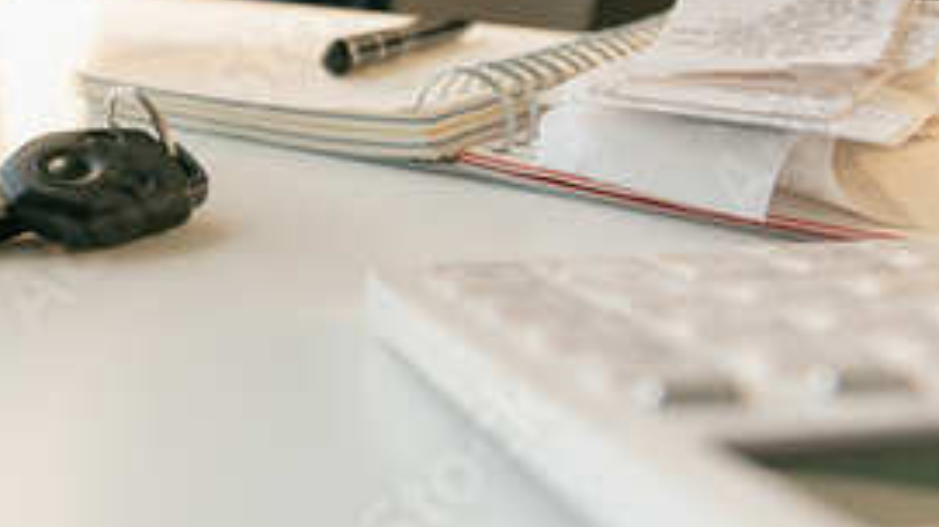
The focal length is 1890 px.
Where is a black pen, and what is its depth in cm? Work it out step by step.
Pixel: (389, 43)
Endpoints: (323, 64), (469, 22)
Size in pixels = √((469 - 323)² + (64 - 22)²) = 152 px
True size ≈ 4.6 cm
Distance = focal length · true size / size in pixels = 1890 · 4.6 / 152 = 57.2 cm
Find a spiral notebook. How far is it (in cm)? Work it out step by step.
Pixel: (379, 95)
Endpoints: (95, 102), (656, 32)
Size in pixels = √((656 - 95)² + (102 - 32)²) = 565 px
True size ≈ 15.6 cm
Distance = focal length · true size / size in pixels = 1890 · 15.6 / 565 = 52.2 cm
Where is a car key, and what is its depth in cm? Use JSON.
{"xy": [46, 195], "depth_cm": 42.0}
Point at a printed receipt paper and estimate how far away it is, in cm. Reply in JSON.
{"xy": [770, 88], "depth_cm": 45.2}
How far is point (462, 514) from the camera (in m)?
0.316
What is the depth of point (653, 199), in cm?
45.3
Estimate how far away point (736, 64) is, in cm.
45.5
